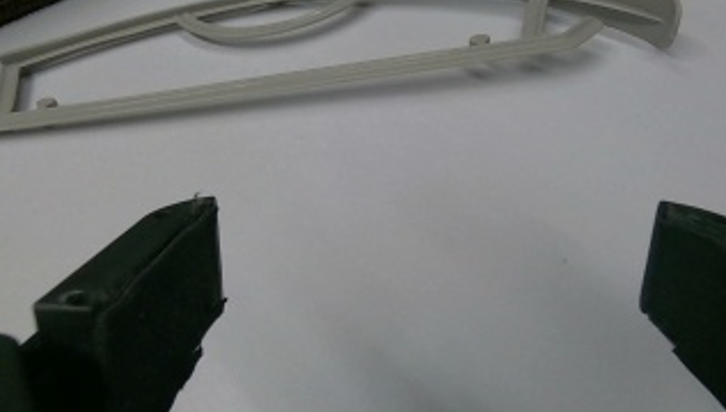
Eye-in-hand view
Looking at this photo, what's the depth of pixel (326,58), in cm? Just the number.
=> 27.5
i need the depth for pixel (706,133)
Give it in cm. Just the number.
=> 20.4
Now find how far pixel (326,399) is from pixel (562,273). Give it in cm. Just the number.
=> 9.1
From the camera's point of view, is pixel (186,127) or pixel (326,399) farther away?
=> pixel (186,127)
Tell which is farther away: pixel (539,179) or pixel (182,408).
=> pixel (539,179)
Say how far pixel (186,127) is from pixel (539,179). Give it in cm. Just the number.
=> 17.2
